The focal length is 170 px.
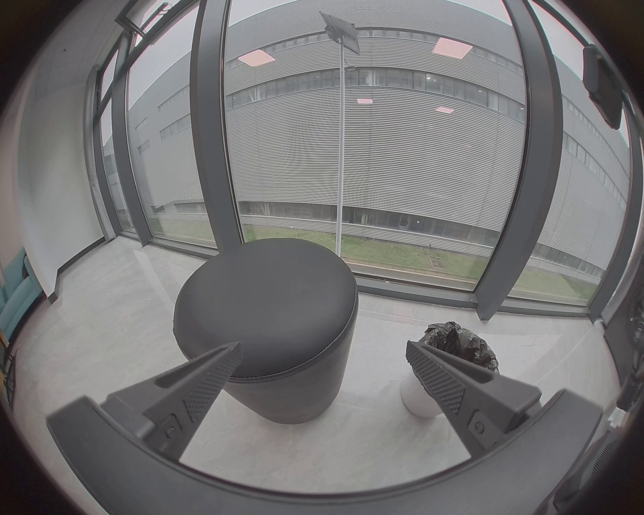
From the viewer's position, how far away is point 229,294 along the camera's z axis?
0.24 metres

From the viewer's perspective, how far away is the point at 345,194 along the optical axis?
0.72 meters

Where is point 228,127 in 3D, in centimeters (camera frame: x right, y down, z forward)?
(-47.7, -67.0, 68.9)

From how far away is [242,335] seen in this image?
18.6 cm

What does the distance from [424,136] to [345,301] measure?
0.68 metres

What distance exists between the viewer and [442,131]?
47.7 centimetres

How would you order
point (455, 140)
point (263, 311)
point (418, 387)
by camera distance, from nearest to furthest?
point (263, 311)
point (418, 387)
point (455, 140)

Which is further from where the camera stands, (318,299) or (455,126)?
(455,126)

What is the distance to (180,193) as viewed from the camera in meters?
1.00

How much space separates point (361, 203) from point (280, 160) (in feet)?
1.36

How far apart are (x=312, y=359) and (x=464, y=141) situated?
83.6 centimetres

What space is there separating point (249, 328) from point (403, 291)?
775 mm

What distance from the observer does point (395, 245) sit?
0.77 metres

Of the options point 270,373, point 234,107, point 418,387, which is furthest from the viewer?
point 234,107

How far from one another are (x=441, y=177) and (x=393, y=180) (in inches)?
7.81

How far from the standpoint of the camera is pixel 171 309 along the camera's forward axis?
2.370 ft

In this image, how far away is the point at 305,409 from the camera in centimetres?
27.4

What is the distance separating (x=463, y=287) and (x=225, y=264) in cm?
104.2

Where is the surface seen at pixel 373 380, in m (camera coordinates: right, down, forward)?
(0.173, 0.409, 0.502)

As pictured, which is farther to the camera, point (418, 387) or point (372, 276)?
point (372, 276)

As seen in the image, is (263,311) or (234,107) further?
(234,107)

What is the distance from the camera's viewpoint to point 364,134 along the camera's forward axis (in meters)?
0.57

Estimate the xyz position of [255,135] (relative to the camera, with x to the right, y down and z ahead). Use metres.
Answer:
(-0.317, -0.581, 0.686)
